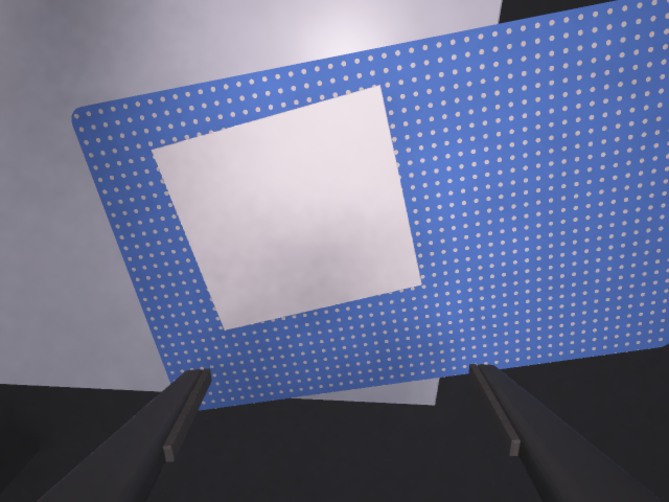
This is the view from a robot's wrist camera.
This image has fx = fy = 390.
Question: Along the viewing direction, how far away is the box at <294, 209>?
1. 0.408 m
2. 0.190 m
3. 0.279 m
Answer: 1.

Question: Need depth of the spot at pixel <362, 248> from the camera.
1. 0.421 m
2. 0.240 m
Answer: 1.

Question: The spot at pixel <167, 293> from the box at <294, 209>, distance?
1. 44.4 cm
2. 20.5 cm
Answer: 2.

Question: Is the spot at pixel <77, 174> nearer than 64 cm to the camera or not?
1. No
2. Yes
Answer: 2.

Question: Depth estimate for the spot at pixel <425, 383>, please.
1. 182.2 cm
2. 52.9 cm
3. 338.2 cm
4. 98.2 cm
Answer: 2.

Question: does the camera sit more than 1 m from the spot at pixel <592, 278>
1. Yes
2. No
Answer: 2.

